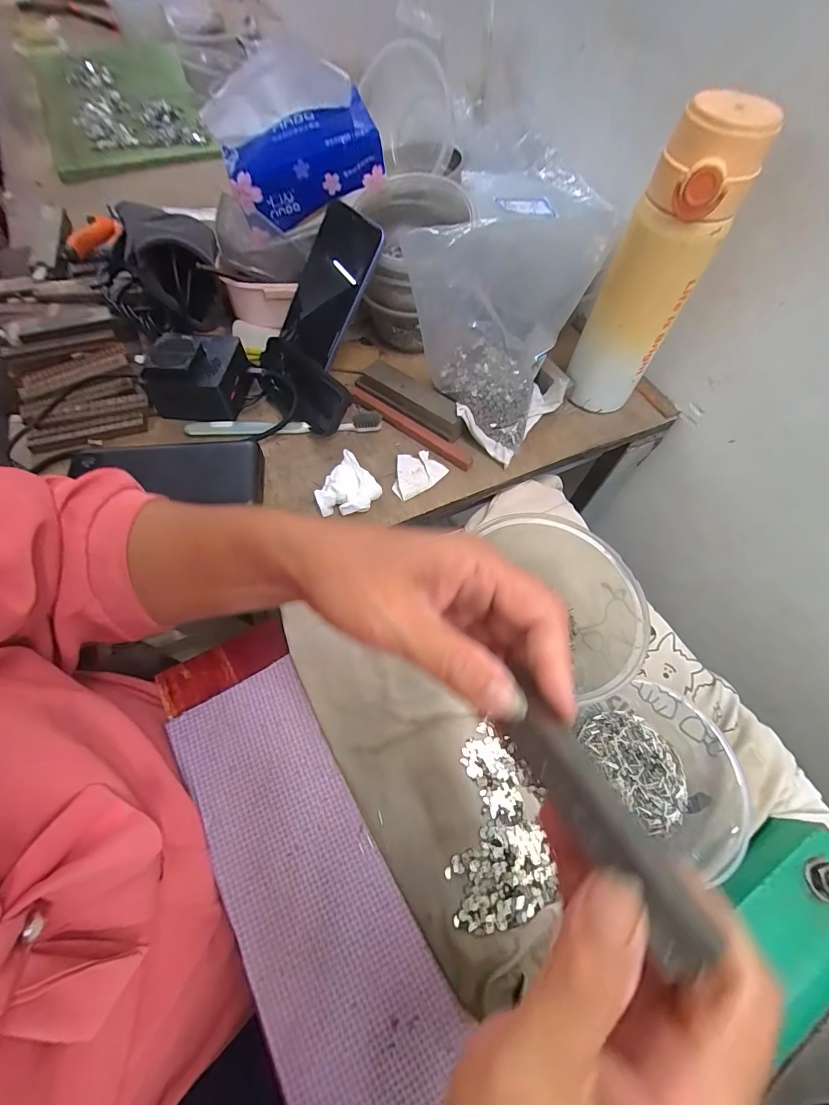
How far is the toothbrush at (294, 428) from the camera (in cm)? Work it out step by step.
Edges: (184, 430), (380, 420)
Actual size parallel to the image plane ≈ 19.0 cm
Size in the image = √((380 − 184)² + (430 − 420)²) = 196 px
Focal length ≈ 420 px
Depth = focal length × actual size ÷ size in the image = 420 × 19.0 ÷ 196 = 40.7 cm
